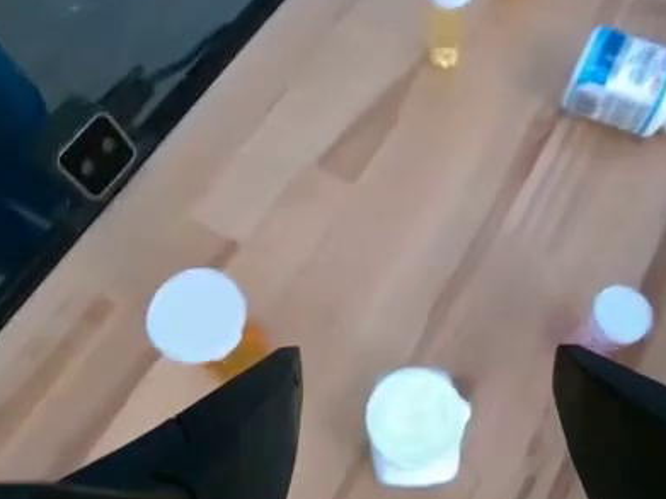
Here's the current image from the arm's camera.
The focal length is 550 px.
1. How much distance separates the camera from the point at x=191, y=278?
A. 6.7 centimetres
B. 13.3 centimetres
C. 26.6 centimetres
C
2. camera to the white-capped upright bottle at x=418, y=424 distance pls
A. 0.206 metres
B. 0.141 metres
A
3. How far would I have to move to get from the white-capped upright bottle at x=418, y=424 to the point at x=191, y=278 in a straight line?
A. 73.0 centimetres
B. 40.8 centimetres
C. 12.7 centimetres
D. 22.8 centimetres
C
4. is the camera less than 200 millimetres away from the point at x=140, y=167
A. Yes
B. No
B
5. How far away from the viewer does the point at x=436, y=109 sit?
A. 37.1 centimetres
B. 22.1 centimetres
A
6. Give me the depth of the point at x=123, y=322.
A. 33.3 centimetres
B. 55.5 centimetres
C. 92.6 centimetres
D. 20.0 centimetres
A
